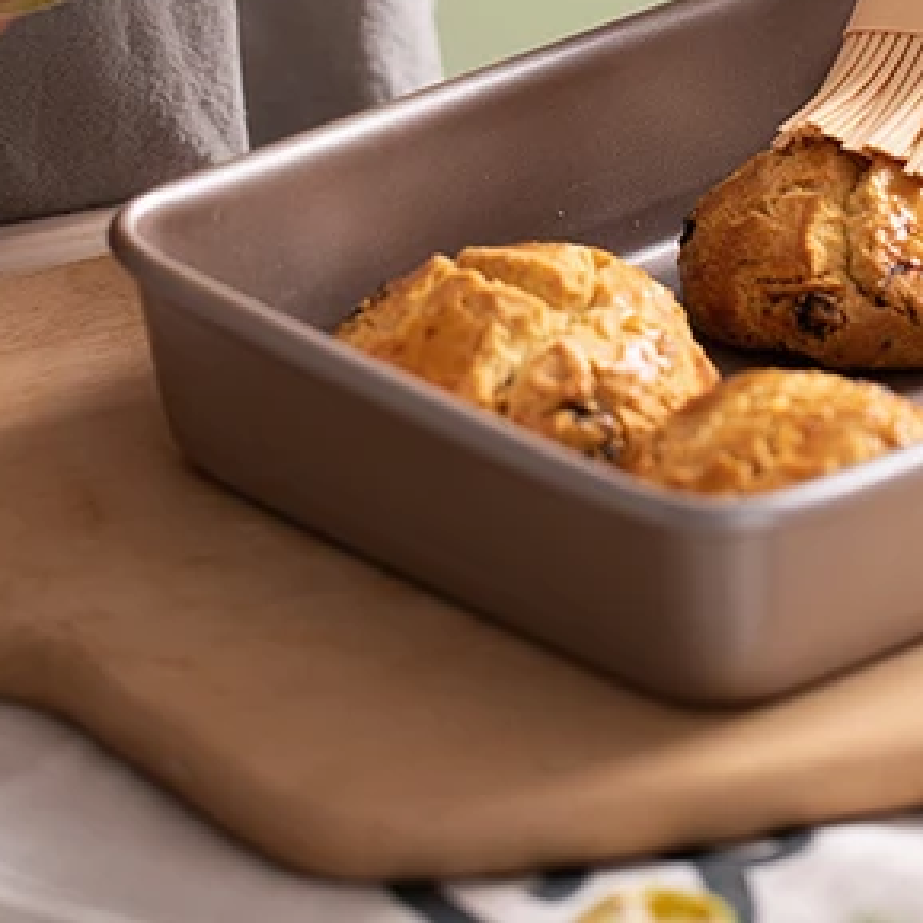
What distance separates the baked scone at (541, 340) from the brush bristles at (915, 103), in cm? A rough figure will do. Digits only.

13

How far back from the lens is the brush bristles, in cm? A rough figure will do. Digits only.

107

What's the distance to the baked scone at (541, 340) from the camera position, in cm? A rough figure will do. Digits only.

97

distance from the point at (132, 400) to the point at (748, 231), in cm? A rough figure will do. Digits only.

13

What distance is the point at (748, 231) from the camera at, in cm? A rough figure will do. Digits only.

104

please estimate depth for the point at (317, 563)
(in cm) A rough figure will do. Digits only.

96

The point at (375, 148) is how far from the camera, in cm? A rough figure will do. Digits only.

104

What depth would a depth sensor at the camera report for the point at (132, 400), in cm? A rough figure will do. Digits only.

102

